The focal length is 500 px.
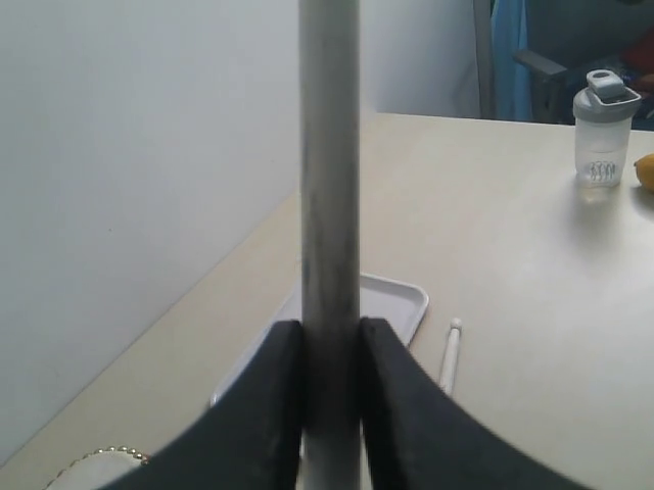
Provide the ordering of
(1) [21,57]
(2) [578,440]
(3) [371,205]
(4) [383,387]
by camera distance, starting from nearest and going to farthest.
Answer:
(4) [383,387], (2) [578,440], (1) [21,57], (3) [371,205]

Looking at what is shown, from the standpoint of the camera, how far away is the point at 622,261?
627 millimetres

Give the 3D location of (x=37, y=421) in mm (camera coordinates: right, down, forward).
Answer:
(-366, 253, 646)

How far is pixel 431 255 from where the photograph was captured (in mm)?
720

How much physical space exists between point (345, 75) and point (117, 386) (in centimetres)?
68.5

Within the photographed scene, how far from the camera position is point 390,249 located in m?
0.752

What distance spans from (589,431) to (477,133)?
60.1 cm

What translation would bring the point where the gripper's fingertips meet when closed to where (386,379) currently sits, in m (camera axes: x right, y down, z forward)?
(0.009, -0.005, -0.032)

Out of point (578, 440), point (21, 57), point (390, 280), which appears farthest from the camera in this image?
point (390, 280)

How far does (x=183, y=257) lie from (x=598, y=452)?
580 millimetres

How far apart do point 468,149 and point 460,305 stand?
1.244 ft

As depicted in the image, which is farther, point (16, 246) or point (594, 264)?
point (594, 264)

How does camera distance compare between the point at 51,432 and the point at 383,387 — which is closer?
the point at 383,387

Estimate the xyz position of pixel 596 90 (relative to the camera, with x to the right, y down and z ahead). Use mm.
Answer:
(351, -171, 659)

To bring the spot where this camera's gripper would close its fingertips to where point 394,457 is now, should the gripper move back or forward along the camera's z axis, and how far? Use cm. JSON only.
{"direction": "back", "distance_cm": 5.0}

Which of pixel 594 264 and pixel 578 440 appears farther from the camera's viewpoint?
pixel 594 264

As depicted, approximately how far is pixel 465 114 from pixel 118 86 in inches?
43.67

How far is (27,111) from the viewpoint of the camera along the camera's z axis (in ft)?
1.834

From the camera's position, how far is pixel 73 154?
60.8 cm

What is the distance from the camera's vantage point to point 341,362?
0.105 meters

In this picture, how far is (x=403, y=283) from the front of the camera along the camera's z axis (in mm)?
680

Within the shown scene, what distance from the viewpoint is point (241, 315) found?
28.40 inches

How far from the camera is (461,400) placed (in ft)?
1.752

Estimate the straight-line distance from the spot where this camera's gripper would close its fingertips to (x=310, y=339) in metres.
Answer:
0.016

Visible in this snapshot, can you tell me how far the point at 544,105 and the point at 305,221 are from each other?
1.446 metres

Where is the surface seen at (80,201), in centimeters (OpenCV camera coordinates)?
(-30.3, -2.5, 62.8)

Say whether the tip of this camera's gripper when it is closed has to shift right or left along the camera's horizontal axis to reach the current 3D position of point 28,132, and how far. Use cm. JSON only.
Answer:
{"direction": "left", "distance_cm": 33.2}
